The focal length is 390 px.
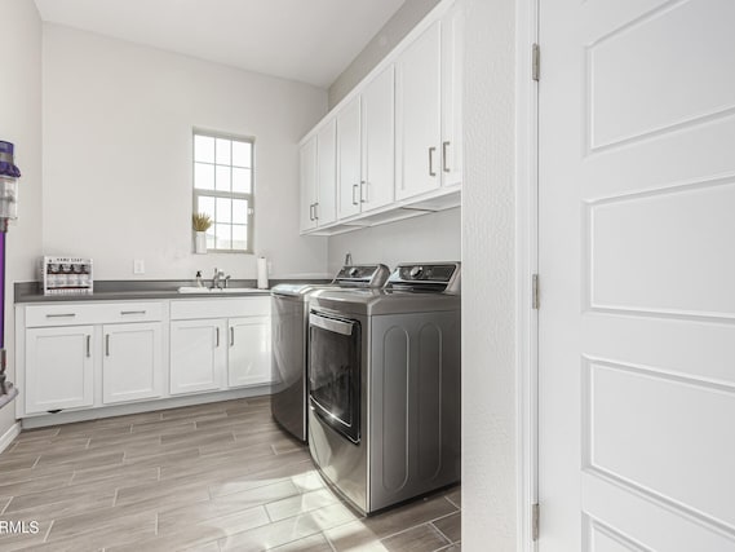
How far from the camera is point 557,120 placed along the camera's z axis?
1.11m

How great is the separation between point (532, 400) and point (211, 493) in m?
1.61

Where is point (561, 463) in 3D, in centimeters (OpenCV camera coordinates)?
(54, 52, 110)

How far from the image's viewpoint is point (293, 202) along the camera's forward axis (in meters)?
4.10

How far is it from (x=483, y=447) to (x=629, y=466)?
0.45m

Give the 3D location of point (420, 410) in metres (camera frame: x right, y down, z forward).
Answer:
(0.25, 0.63, 1.84)

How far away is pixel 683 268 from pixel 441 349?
1.16 m

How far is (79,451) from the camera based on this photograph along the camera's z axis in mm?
2354

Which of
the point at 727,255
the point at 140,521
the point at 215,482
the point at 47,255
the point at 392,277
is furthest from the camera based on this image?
the point at 47,255

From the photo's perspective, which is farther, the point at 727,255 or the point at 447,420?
the point at 447,420

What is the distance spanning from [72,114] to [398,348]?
11.0 ft

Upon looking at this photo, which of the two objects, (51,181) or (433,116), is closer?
(433,116)

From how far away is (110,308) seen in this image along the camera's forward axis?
2.86 metres

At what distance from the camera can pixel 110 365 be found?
2.85 m

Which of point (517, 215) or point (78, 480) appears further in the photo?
point (78, 480)

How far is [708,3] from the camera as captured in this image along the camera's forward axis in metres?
0.83

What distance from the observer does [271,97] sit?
400 centimetres

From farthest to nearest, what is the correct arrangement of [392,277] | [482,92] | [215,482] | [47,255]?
[47,255] → [392,277] → [215,482] → [482,92]

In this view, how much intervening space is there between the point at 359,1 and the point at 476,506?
3265 mm

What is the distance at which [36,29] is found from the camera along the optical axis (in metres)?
2.96

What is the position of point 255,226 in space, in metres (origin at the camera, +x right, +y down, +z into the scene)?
(-1.13, -0.49, 3.92)

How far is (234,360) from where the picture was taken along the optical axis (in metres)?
3.30

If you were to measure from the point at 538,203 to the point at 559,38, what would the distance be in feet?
1.50
